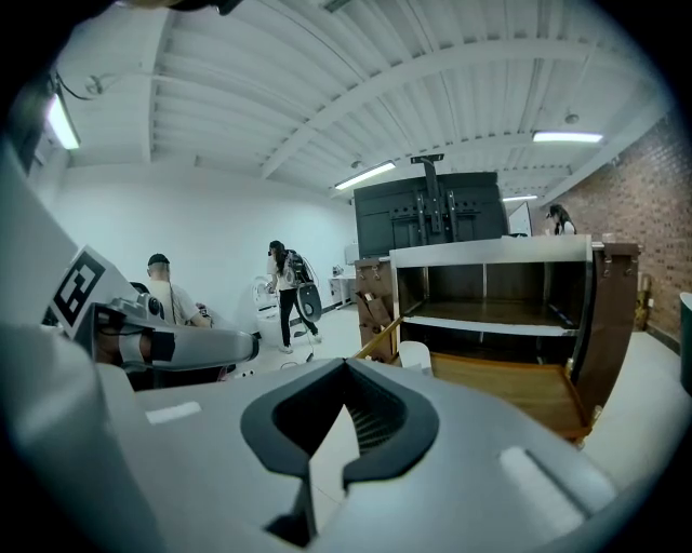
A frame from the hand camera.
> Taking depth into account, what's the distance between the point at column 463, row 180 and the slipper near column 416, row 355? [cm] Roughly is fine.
125 cm.
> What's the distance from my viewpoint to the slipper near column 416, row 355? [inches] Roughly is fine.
21 in.
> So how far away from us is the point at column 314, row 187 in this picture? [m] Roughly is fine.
3.13 m.
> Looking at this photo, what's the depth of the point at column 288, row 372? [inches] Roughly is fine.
3 in.
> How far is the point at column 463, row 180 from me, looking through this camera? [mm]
964 mm.
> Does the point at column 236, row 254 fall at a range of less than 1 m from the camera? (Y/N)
N.
